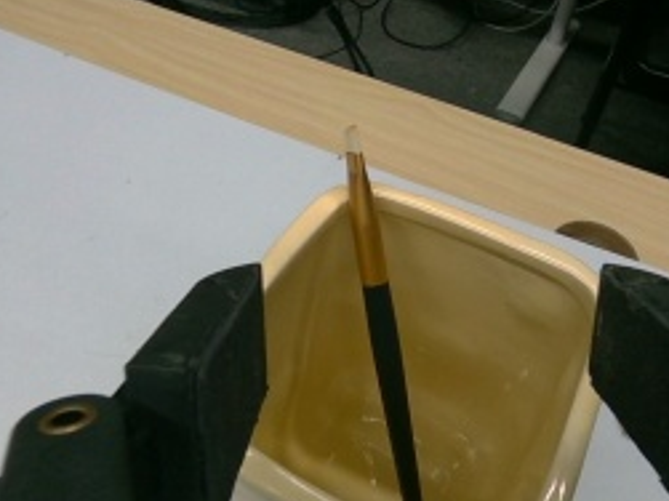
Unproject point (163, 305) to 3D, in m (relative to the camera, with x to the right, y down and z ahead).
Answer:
(-0.076, 0.025, 0.266)

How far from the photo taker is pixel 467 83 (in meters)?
1.478

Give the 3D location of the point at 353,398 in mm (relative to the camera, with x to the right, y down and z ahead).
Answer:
(7, 56, 218)

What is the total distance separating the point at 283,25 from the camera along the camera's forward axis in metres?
1.639

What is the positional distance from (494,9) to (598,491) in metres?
1.740

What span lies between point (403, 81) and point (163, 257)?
1.307 metres

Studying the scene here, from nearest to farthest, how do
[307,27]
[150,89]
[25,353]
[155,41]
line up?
[25,353] < [150,89] < [155,41] < [307,27]

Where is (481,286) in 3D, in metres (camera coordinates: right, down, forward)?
(0.041, 0.010, 0.160)

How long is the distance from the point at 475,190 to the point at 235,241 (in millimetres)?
144

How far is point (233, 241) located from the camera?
11.38 inches

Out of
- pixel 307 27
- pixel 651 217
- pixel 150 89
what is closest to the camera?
pixel 651 217

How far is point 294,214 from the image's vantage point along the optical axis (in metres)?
0.300

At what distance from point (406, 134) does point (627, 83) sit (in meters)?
0.647

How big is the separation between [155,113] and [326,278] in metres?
0.230

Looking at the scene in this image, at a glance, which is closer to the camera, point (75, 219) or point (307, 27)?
point (75, 219)

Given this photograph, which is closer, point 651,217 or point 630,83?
point 651,217

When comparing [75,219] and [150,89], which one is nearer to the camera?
[75,219]

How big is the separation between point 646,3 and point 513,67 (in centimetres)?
67.6

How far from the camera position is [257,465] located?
0.109 m

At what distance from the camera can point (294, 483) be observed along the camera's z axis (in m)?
0.107

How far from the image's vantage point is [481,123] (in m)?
0.379

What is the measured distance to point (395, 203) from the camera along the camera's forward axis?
15.3 cm

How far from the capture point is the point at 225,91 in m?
0.400
